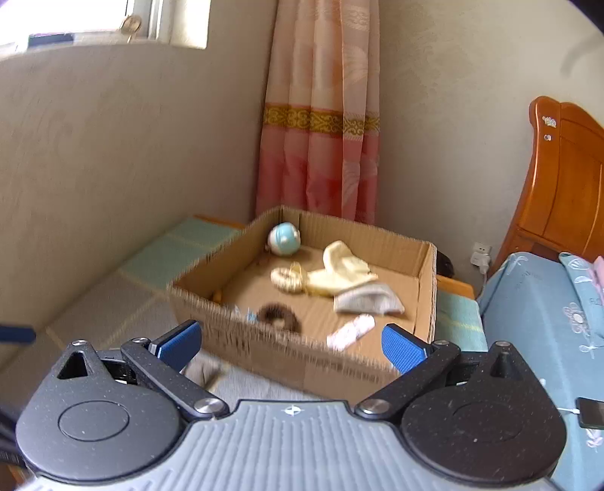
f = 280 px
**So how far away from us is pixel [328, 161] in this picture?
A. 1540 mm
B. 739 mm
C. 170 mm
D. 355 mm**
B. 739 mm

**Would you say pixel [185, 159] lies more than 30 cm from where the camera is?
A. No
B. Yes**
B. Yes

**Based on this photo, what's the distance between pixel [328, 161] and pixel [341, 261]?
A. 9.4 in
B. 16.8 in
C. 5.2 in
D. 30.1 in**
B. 16.8 in

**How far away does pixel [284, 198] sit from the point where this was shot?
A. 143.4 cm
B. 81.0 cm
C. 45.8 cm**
B. 81.0 cm

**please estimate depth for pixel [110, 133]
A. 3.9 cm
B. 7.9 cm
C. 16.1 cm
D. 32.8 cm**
D. 32.8 cm

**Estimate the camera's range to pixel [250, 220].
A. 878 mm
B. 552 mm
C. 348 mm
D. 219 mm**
A. 878 mm

